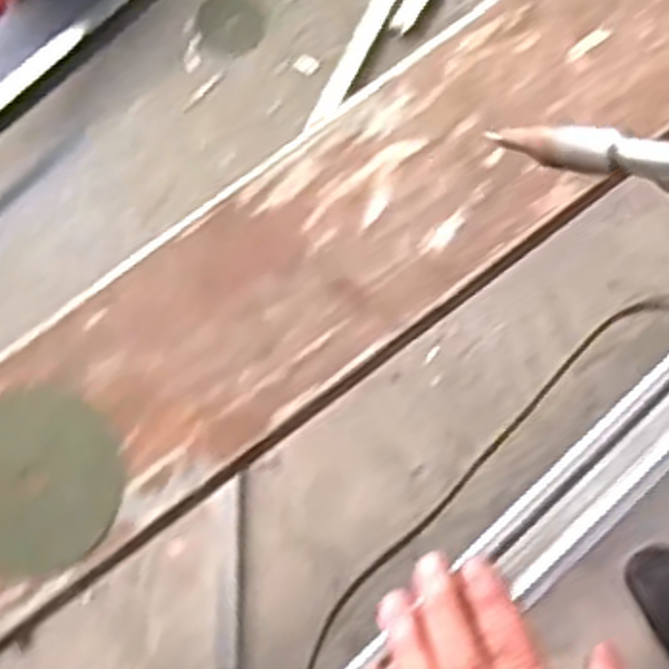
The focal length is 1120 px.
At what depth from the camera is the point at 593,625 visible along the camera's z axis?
128.6cm

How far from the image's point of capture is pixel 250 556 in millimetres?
1336

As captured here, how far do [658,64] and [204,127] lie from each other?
0.802 metres

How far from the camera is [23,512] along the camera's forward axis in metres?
0.710

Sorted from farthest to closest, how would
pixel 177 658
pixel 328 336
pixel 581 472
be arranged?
pixel 177 658
pixel 328 336
pixel 581 472

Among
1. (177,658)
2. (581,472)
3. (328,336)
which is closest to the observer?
(581,472)

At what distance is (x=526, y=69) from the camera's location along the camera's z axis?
0.716 metres

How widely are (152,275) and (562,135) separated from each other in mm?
393

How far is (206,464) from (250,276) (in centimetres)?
11.9

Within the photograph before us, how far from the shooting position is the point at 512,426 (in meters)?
1.352

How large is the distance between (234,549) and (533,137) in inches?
39.94

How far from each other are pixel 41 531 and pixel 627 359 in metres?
0.845

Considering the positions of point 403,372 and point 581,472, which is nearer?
point 581,472

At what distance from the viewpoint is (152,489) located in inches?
27.74

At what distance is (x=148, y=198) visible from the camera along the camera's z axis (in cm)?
143.5

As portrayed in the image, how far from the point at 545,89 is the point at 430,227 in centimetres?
12.0

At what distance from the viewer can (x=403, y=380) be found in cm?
134.1

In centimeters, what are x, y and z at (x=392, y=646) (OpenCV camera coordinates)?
(2.8, 14.8, 54.9)

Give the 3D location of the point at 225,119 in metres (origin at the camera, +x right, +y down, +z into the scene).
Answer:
(-0.138, -0.272, 1.413)

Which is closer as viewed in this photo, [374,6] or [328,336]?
[328,336]

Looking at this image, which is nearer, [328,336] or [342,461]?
[328,336]

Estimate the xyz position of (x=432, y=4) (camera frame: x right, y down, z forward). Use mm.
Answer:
(124, -423, 1403)

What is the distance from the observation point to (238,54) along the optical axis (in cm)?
147.4
